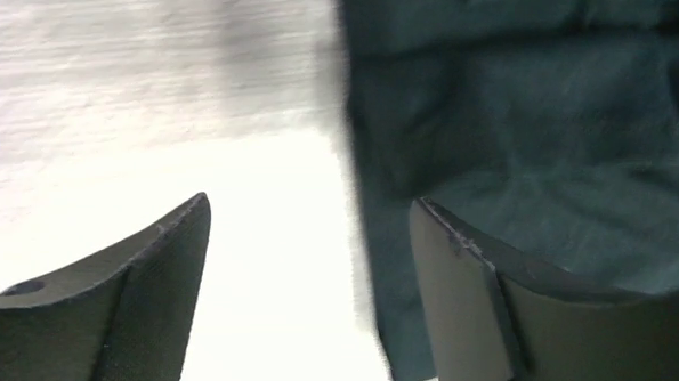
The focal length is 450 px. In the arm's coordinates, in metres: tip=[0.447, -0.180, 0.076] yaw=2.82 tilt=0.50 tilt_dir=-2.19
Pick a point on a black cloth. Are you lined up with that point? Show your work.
Black cloth: pixel (514, 8)
Going straight down, the gripper lands at: (295, 147)
Error right in the picture ≈ 0.088 m
Error up in the picture ≈ 0.060 m
Picture right, in the arm's axes = (cos(yaw), sin(yaw)) = (cos(2.82), sin(2.82)) = (-0.949, 0.316)
Picture up, in the arm's axes = (-sin(yaw), cos(yaw)) = (-0.316, -0.949)
Move = error right · picture right + error up · picture up = 0.088 · (-0.949, 0.316) + 0.060 · (-0.316, -0.949) = (-0.102, -0.029) m
Target = tip + move = (0.447, -0.180) + (-0.102, -0.029) = (0.345, -0.209) m
Length of the move = √((-0.102)² + (-0.029)²) = 0.106 m
Lined up (within 0.02 m)? 0.106 ≥ 0.02, so no
